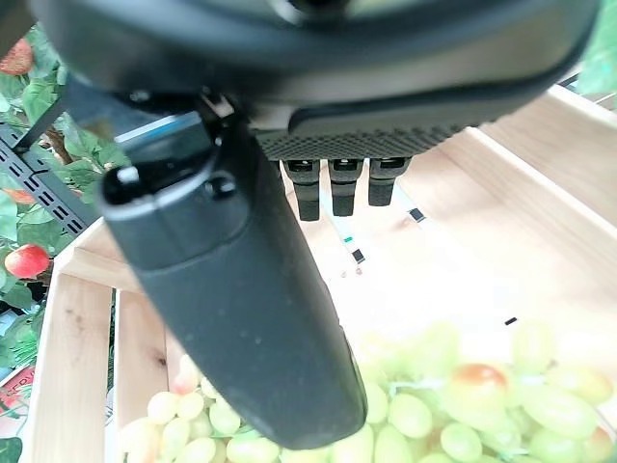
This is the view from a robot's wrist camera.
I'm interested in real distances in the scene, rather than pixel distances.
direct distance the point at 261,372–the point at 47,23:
0.086 m
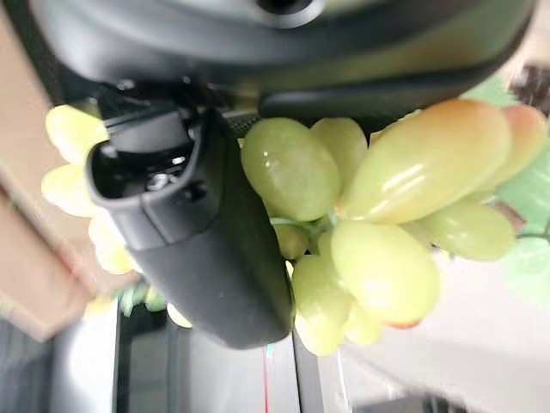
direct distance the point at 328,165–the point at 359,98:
0.018 m
